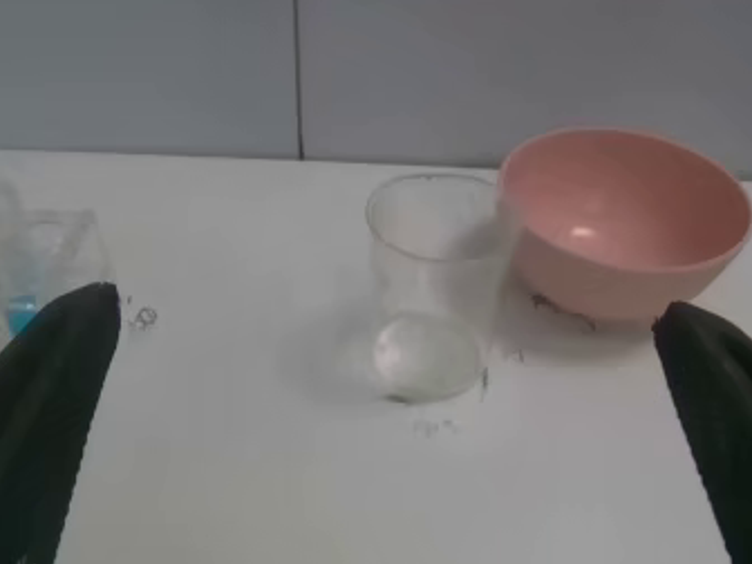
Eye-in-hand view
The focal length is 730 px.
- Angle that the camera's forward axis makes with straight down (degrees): 48
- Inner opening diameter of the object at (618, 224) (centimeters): 14
